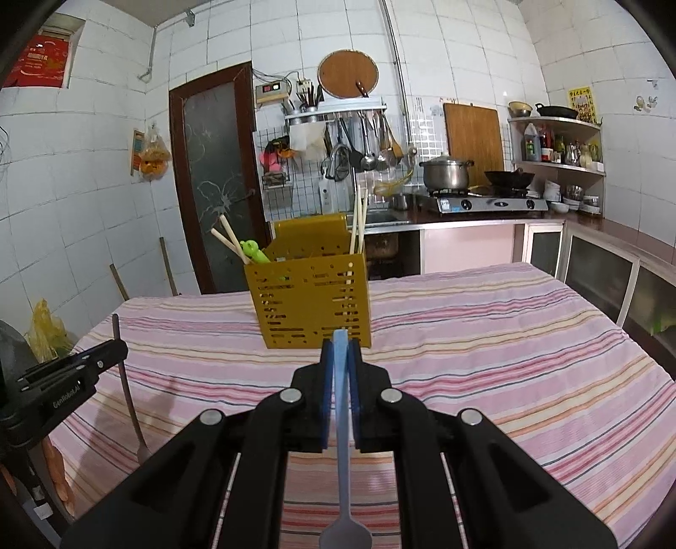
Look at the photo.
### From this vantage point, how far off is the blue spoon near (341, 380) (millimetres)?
Relative to the camera, the blue spoon near (341, 380) sits at a depth of 110 millimetres.

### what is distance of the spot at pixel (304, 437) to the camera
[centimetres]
The spot at pixel (304, 437) lies at roughly 6.1 centimetres from the camera.

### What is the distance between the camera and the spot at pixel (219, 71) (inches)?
Relative to the camera, the spot at pixel (219, 71) sits at a depth of 47.2 inches.

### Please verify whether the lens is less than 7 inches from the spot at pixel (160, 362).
Nope.

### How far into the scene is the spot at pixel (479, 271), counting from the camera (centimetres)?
The camera sees the spot at pixel (479, 271) at a depth of 48.9 centimetres.

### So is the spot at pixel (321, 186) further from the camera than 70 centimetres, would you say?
Yep.

